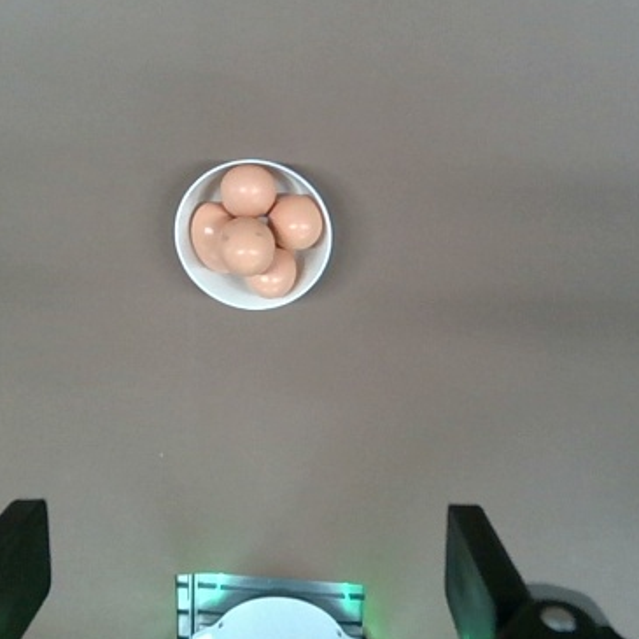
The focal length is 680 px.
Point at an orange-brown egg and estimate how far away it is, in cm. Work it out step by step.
Position in the image: (245, 235)
Edge pixels: (246, 217), (246, 275)
Size in pixels = 275 - 217 = 58 px
Physical size: about 4.2 cm
Distance = focal length * physical size / size in pixels = 680 * 4.2 / 58 = 49.2 cm
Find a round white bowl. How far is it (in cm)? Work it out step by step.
Position in the image: (226, 287)
Edge pixels: (174, 234), (331, 234)
Size in pixels = 331 - 174 = 157 px
Physical size: about 12.2 cm
Distance = focal length * physical size / size in pixels = 680 * 12.2 / 157 = 52.8 cm
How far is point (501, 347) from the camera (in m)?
0.591
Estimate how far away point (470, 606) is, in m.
0.127
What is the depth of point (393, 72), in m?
0.513
